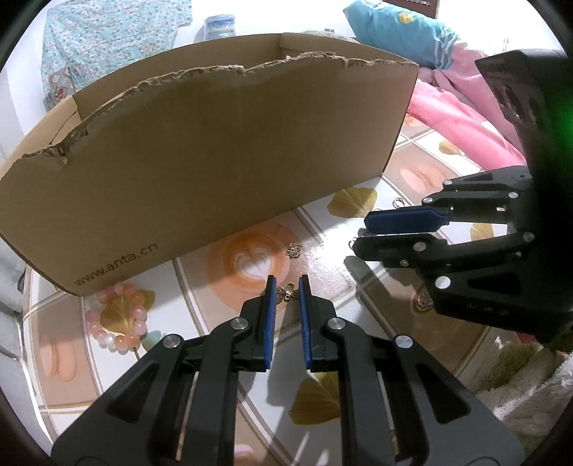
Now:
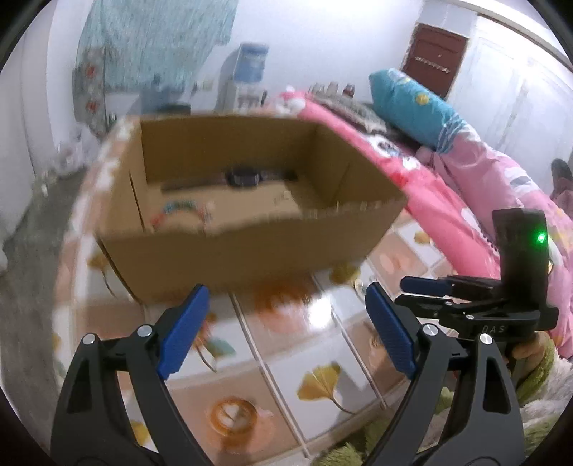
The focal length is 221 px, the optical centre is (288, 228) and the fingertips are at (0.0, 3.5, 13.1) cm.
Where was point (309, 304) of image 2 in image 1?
[301, 258]
